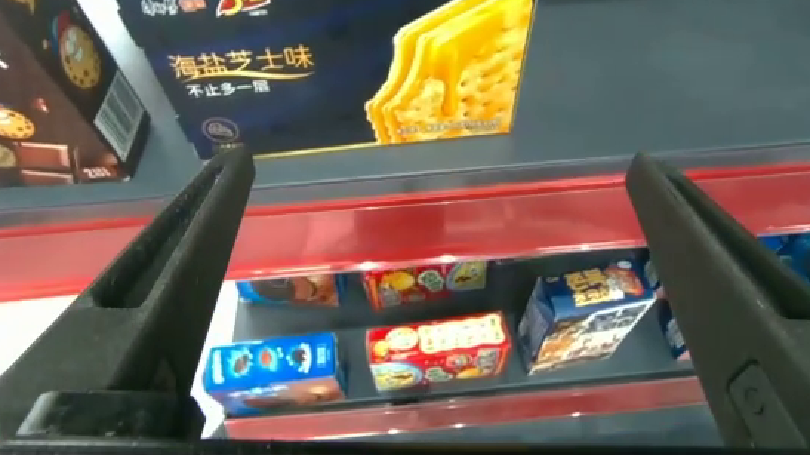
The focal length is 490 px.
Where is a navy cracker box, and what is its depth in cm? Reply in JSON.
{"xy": [330, 33], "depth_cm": 18.3}
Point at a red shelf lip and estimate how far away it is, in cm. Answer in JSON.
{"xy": [557, 403], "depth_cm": 52.9}
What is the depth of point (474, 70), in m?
0.203
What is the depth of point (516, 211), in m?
0.229
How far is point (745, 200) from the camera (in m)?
0.231
